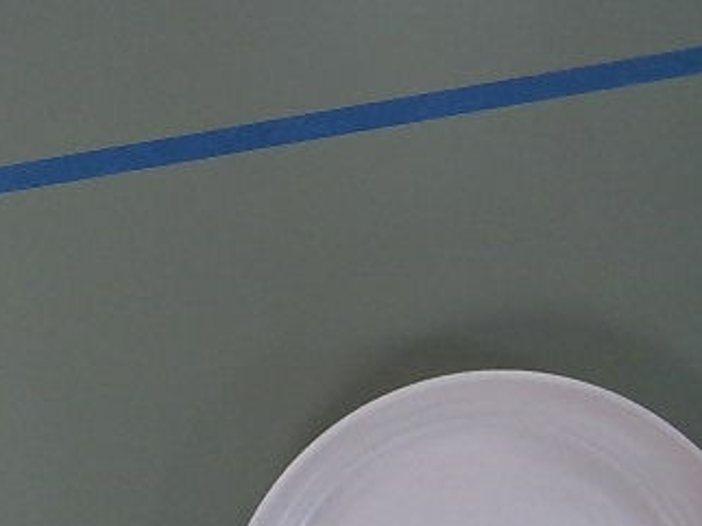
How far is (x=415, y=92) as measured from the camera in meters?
0.395

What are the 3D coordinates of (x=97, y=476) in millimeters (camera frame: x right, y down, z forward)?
(-96, 81, 378)

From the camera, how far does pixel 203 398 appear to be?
0.383 m

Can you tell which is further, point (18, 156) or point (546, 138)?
point (546, 138)

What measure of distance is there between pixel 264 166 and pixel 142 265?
0.197ft

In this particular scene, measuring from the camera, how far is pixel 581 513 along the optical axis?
1.294 ft

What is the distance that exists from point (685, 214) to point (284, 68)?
0.540 ft

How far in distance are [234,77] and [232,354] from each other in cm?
10.6

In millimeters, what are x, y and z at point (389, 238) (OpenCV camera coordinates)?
(14, -9, 392)

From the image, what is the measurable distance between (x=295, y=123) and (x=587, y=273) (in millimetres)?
126

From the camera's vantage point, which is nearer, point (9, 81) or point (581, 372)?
point (9, 81)

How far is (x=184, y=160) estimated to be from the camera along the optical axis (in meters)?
0.383

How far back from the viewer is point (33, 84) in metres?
0.376

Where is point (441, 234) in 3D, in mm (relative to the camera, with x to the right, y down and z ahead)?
(34, -11, 395)

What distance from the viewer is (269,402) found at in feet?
1.266

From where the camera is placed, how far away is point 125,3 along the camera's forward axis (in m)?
0.381

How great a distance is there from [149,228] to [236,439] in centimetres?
8.7

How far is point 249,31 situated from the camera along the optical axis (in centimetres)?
38.7

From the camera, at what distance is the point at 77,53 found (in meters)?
0.379
